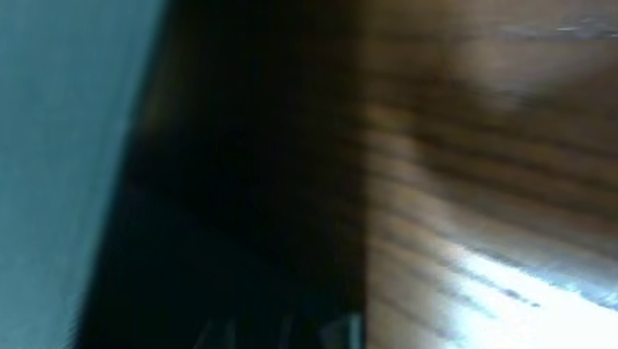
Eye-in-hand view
Input: Point (491, 179) is how far from the camera?
Output: 9.7 cm
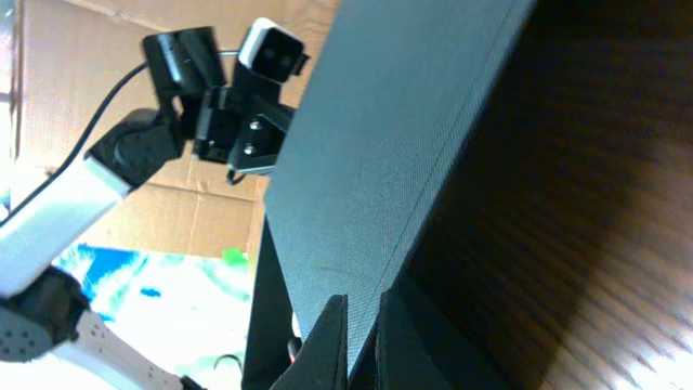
Input: Point (43, 276) is how far from the camera?
Output: 40.4 cm
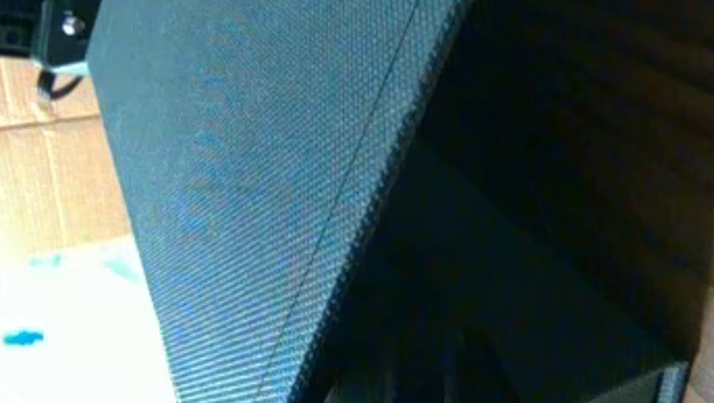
Input: Point (451, 59) is how far from the camera?
Output: 16.4 cm
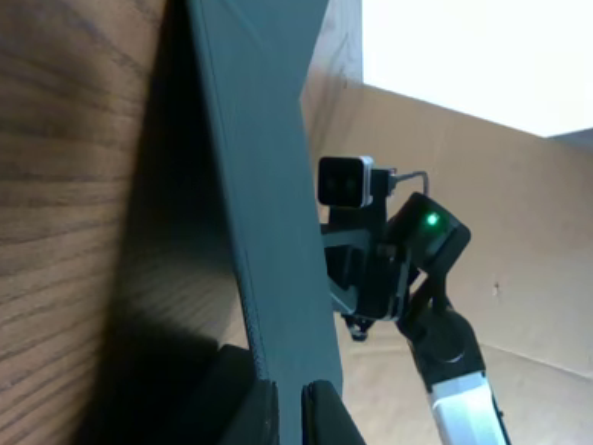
Input: Point (453, 29) is how far from the camera?
Output: 60.6 cm
